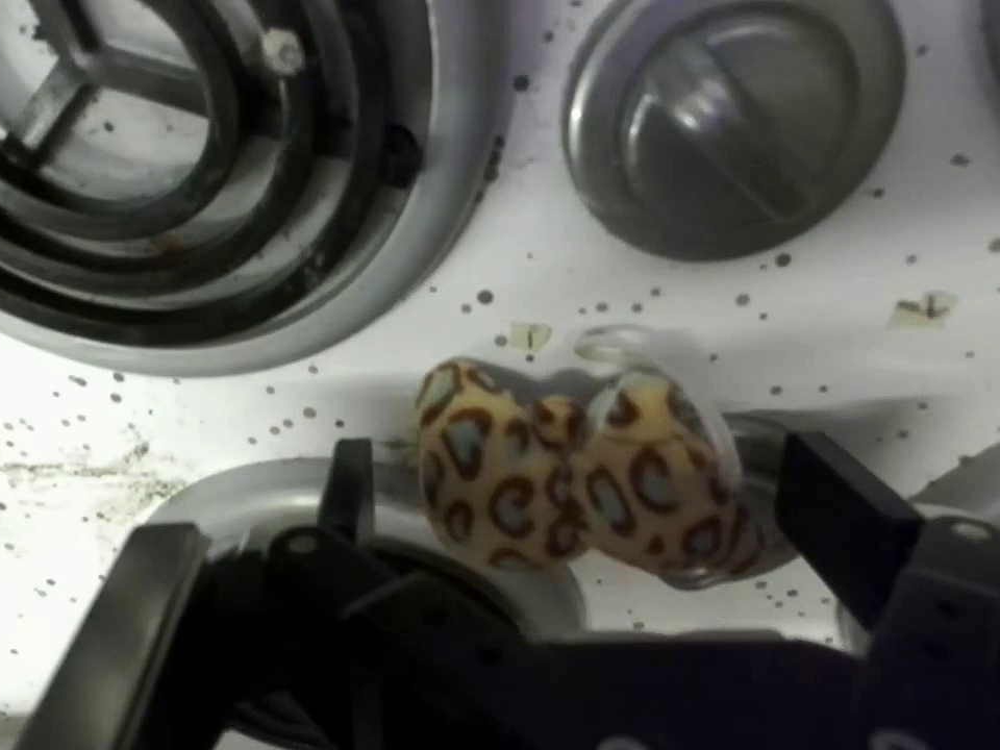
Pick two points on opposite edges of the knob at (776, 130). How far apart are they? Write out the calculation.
Physical span ≈ 5.1 cm
Endpoints: (564, 130), (893, 130)
Span in the image = 893 − 564 = 329 px
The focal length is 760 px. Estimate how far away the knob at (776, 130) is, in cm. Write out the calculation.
Distance = focal length × physical span / span in the image = 760 × 5.1 / 329 = 11.8 cm
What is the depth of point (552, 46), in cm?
12.3
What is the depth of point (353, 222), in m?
0.134
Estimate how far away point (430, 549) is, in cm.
18.6
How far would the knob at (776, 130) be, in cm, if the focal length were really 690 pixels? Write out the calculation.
Distance = focal length × physical span / span in the image = 690 × 5.1 / 329 = 10.7 cm
